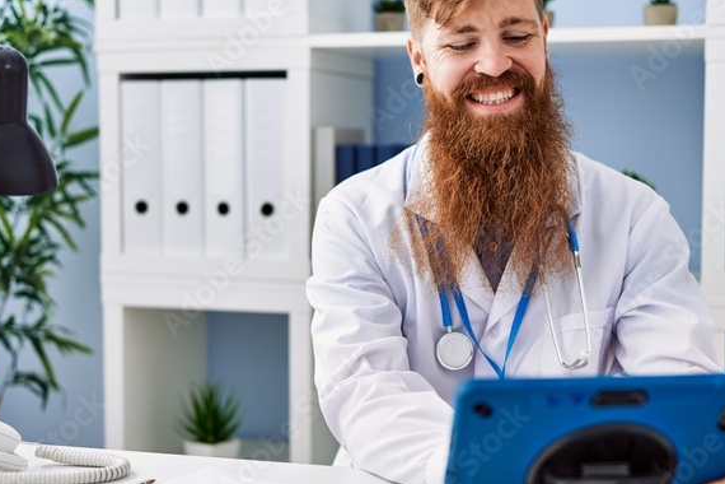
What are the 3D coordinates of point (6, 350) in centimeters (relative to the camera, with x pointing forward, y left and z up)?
(303, 98, -30)

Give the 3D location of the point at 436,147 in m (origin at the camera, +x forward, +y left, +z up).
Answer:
(1.84, -0.12, 0.16)

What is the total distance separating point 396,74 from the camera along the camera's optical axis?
2.76m

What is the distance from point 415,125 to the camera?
107 inches

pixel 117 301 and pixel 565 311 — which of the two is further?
pixel 117 301

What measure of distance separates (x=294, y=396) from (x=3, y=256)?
2.67 ft

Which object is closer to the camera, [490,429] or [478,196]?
[490,429]

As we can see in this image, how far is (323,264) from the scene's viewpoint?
1740mm

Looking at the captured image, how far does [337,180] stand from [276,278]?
0.84 feet

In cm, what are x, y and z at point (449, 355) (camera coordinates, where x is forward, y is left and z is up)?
(167, -13, -17)

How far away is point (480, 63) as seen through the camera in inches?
70.2

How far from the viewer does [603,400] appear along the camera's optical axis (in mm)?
985

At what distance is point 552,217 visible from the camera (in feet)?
5.83

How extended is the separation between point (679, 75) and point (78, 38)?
1.54m

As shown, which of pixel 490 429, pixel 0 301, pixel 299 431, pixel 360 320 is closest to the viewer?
pixel 490 429

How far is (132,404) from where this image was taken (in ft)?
8.50

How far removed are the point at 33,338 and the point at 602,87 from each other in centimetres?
152

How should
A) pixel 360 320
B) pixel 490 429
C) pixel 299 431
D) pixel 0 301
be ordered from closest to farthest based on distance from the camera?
pixel 490 429
pixel 360 320
pixel 299 431
pixel 0 301

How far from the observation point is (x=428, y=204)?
1.79 m

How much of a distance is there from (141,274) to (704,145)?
4.13 ft

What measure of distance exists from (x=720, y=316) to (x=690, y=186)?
45cm

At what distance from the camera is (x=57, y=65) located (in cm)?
288

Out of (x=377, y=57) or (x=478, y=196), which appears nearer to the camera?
(x=478, y=196)
